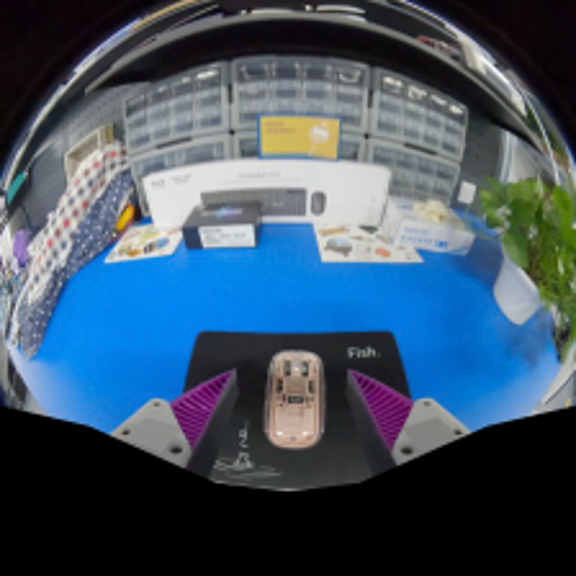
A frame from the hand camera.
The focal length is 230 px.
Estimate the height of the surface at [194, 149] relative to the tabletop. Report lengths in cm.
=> 17.5
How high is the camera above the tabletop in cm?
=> 24.1
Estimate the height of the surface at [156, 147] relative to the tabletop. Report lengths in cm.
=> 20.5
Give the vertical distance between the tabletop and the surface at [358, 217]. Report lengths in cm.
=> 2.3
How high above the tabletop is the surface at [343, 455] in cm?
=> 0.0
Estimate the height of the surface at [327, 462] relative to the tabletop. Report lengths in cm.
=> 0.0
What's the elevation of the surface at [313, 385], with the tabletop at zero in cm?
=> 2.3
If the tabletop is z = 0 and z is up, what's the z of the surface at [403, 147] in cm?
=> 19.4
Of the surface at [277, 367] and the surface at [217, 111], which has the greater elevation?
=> surface at [217, 111]
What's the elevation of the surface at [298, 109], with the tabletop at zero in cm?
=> 25.2
